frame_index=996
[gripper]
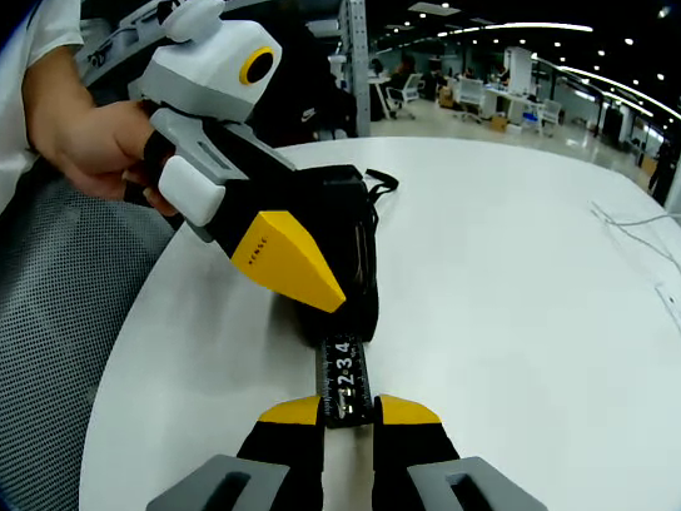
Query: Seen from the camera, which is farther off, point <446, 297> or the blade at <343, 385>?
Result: Point <446, 297>
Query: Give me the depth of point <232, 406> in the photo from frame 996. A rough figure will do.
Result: 130 mm
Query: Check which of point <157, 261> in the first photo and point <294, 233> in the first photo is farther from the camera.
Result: Point <157, 261> in the first photo
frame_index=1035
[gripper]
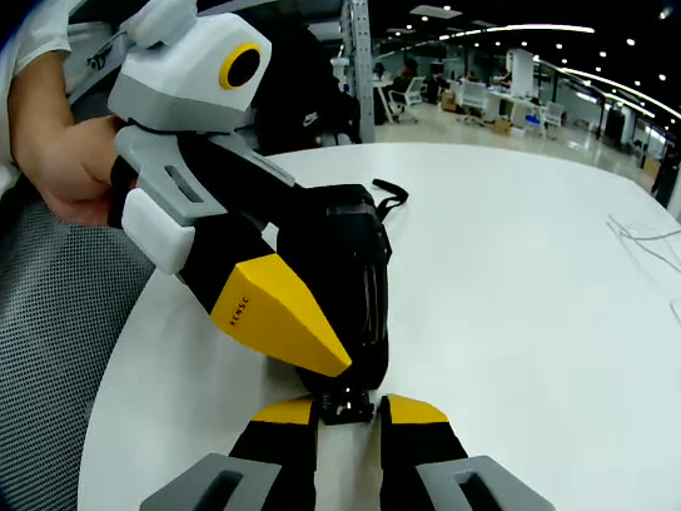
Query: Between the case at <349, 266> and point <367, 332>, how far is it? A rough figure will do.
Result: 30 mm
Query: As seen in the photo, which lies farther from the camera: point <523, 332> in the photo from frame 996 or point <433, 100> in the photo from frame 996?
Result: Point <433, 100> in the photo from frame 996
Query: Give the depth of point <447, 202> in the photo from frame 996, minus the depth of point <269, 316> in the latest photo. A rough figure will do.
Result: 201 mm
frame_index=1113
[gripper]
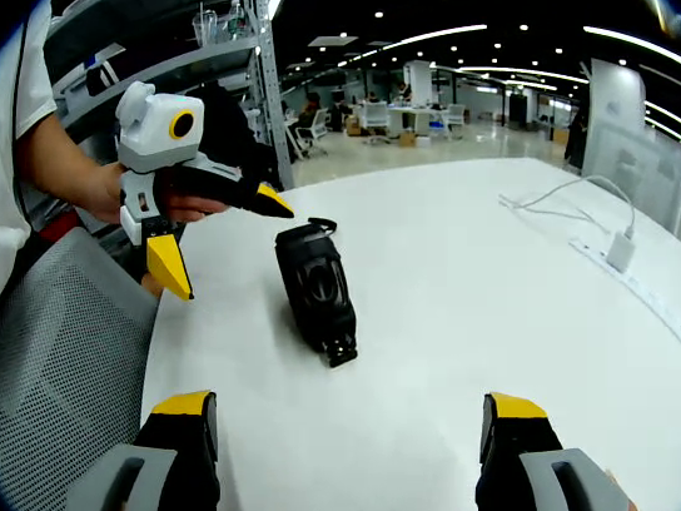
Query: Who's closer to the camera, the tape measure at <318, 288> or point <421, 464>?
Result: Point <421, 464>
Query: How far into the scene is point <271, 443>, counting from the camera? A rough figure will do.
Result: 146 mm
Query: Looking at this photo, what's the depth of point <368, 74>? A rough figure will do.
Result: 4965 mm
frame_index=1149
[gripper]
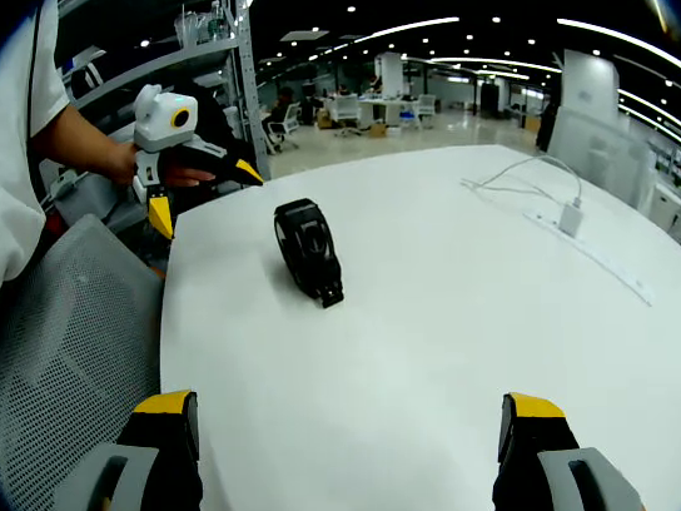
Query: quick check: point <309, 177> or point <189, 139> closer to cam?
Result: Point <189, 139>
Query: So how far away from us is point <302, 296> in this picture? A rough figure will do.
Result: 280 mm
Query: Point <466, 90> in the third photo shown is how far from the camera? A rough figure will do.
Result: 4587 mm
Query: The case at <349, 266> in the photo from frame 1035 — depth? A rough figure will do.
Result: 110 mm
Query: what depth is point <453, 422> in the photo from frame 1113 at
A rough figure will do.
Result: 141 mm
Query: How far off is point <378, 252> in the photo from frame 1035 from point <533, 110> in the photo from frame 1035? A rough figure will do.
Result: 4557 mm
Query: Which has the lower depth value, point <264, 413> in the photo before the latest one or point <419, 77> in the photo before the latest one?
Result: Point <264, 413> in the photo before the latest one
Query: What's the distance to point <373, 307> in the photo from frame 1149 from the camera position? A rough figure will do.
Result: 251 mm
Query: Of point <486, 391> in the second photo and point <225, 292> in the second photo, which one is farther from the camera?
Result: Point <486, 391> in the second photo
